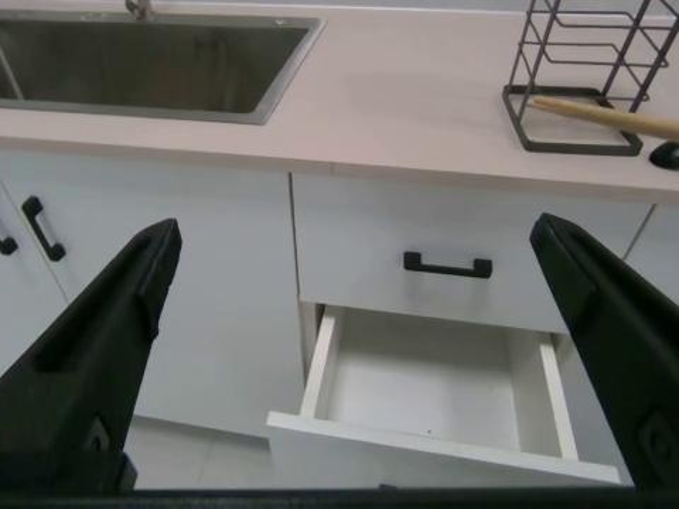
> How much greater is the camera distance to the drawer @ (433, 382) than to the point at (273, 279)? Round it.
13 centimeters
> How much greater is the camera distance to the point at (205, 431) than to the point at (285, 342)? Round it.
30 centimeters
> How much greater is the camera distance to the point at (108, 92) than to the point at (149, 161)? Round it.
43 centimeters
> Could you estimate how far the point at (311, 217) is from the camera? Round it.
54 centimeters
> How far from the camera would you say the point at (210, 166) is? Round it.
51 centimeters
